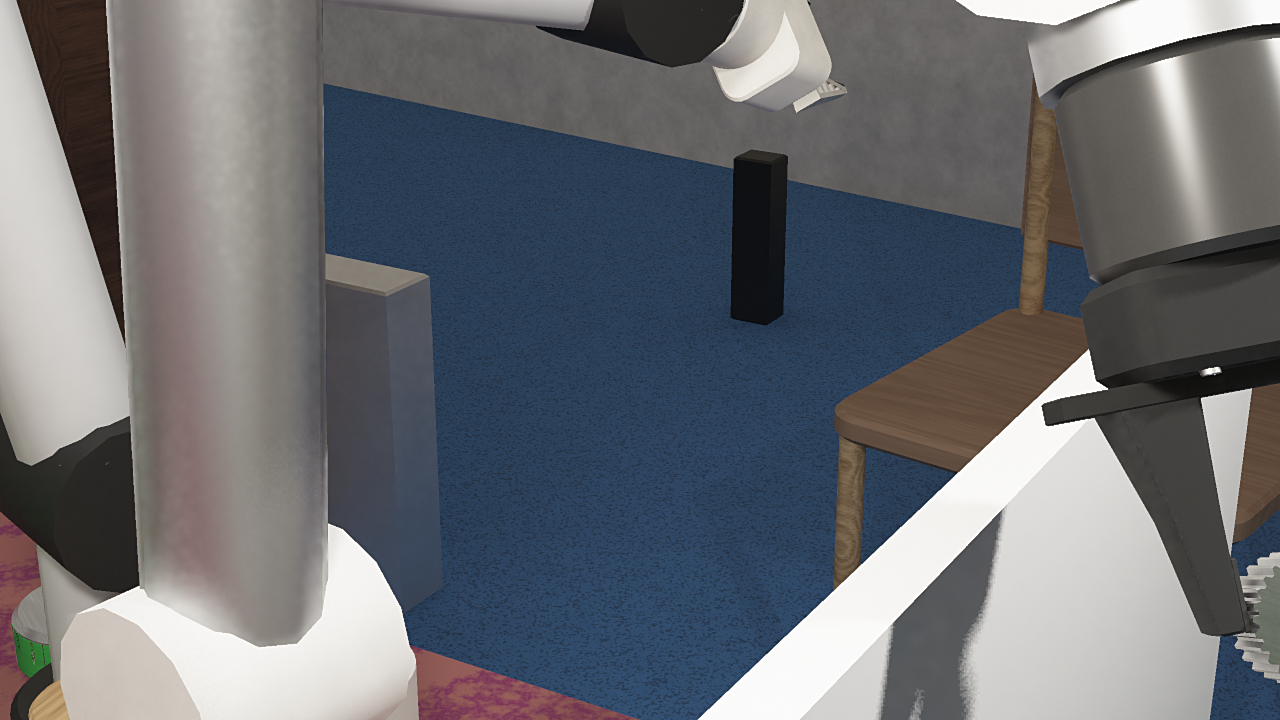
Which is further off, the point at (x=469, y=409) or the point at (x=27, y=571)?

The point at (x=469, y=409) is more distant.

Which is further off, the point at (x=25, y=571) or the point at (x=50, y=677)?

The point at (x=25, y=571) is more distant.

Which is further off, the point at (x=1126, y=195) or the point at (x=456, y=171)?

The point at (x=456, y=171) is more distant.

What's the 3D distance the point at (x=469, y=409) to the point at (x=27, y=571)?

They're about 1.91 m apart.

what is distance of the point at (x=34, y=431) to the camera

Depth: 0.91 m.

